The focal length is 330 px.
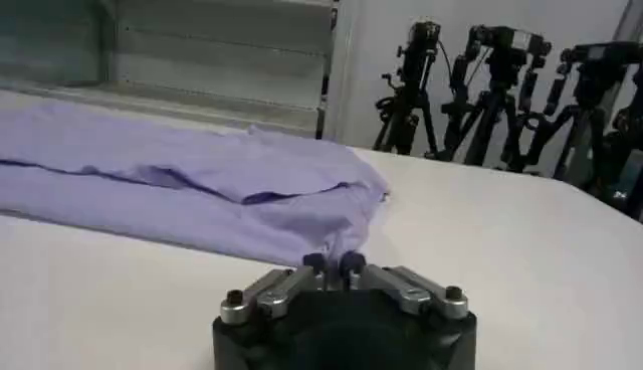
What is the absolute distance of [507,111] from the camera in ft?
3.416

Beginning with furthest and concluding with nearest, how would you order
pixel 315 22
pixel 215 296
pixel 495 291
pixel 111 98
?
pixel 315 22 → pixel 111 98 → pixel 495 291 → pixel 215 296

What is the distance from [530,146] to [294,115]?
0.853 meters

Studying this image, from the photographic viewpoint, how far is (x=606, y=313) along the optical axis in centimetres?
22.2

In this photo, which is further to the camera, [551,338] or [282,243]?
[282,243]

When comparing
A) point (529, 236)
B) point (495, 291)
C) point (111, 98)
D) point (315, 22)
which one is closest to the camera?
point (495, 291)

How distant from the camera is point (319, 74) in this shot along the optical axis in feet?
4.107

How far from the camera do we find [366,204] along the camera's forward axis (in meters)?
0.329

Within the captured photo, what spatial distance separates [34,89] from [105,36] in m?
0.384

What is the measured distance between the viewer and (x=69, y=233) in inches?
8.99

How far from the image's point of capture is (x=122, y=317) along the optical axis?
0.549 feet

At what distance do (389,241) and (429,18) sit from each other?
1.308 m

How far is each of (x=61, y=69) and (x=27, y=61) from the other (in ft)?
0.383

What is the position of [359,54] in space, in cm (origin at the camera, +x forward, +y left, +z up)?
(133.6, -13.5, 54.8)

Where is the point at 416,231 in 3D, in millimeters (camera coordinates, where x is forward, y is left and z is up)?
(300, -82, -36)

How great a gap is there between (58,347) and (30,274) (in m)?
0.065

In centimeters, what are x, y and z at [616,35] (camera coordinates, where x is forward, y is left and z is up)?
(130.1, -114.7, 61.2)

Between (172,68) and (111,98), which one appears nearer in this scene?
(111,98)

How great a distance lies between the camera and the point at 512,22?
51.38 inches

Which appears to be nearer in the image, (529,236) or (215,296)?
(215,296)

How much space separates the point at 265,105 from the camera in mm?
1279

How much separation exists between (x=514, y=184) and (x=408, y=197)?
214 mm

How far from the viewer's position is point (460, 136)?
1.038m
